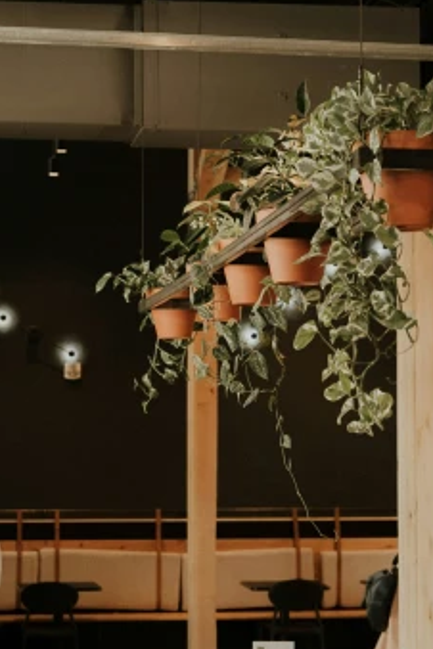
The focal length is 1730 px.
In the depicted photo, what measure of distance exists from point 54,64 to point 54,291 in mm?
6989

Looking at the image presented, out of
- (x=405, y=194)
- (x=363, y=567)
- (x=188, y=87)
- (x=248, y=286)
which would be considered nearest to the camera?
(x=405, y=194)

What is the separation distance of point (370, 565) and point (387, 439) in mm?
1259

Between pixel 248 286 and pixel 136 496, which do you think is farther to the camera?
pixel 136 496

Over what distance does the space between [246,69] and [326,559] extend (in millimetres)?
6996

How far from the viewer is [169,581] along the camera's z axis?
1350 cm

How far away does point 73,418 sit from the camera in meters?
14.2

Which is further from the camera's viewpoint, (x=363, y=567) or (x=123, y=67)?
(x=363, y=567)

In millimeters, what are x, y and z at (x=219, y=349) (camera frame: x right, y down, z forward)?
(11, 92, 6354)

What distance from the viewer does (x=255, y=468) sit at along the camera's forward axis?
1445cm

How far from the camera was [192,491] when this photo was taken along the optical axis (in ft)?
39.8

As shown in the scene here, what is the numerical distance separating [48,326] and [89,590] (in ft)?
7.88

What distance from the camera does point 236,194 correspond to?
18.0 feet

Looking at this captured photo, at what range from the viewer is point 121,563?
44.1ft

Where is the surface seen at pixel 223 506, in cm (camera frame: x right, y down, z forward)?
(6, 151, 1436)

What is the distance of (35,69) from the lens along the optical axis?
23.9 feet

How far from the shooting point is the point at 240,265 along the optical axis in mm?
5389

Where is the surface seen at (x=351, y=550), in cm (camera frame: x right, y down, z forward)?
(109, 182, 1393)

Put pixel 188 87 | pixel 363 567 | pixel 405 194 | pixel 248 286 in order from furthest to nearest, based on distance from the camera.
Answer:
pixel 363 567
pixel 188 87
pixel 248 286
pixel 405 194

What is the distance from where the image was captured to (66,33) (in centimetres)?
585

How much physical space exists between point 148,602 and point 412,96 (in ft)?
32.8

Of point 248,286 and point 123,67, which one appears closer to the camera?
point 248,286

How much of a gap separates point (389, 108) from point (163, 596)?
32.9 feet
